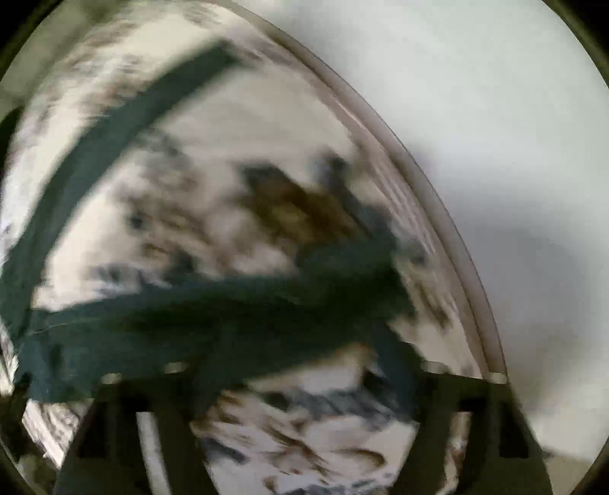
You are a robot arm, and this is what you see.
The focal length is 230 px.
distance camera to the spot at pixel [289, 108] (meters):
0.252
the spot at pixel [276, 104] distance from lens (meters):
0.252
the spot at pixel [276, 104] to the spot at pixel [270, 110] dist (meters):
0.014
3D distance between the spot at pixel [289, 108] and the spot at pixel [310, 450] (meters):
0.411
closer to camera (the spot at pixel [310, 450] vs the spot at pixel [269, 97]):
spot at pixel [310, 450]
3D dist the spot at pixel [235, 133] to the spot at pixel [235, 116] (meters):
0.030
the spot at pixel [270, 110] camera depth (meters):
0.251
